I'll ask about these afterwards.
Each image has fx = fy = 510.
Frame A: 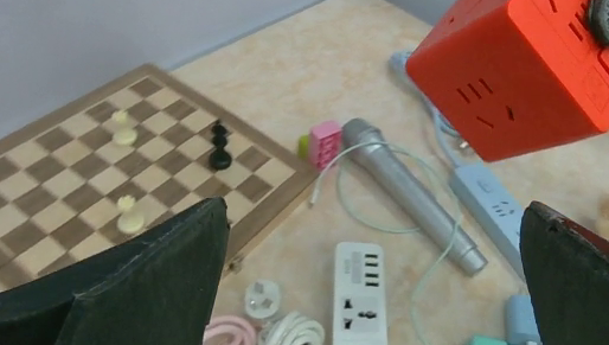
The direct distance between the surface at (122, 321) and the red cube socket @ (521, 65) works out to 143 mm.
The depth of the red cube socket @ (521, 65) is 167 mm.
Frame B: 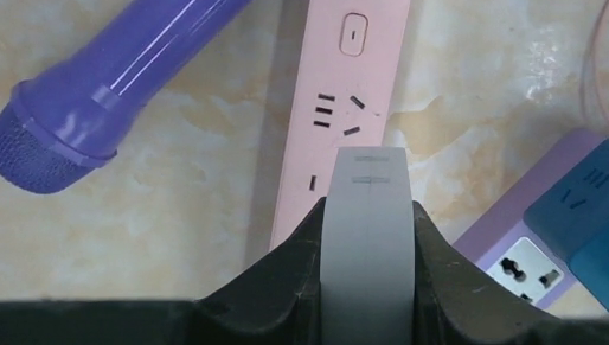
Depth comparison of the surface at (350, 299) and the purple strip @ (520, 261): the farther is the purple strip @ (520, 261).
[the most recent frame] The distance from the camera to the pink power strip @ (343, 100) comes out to 232 mm.
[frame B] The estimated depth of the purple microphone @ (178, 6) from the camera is 219 mm.
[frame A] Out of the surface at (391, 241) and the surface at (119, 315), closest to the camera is the surface at (119, 315).
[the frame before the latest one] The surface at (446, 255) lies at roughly 555 mm from the camera.
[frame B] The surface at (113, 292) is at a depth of 300 mm.
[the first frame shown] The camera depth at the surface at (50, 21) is 592 mm.
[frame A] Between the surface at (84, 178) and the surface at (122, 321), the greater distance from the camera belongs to the surface at (84, 178).
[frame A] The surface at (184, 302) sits 123 mm from the camera.
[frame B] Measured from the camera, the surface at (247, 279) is 92 mm away.
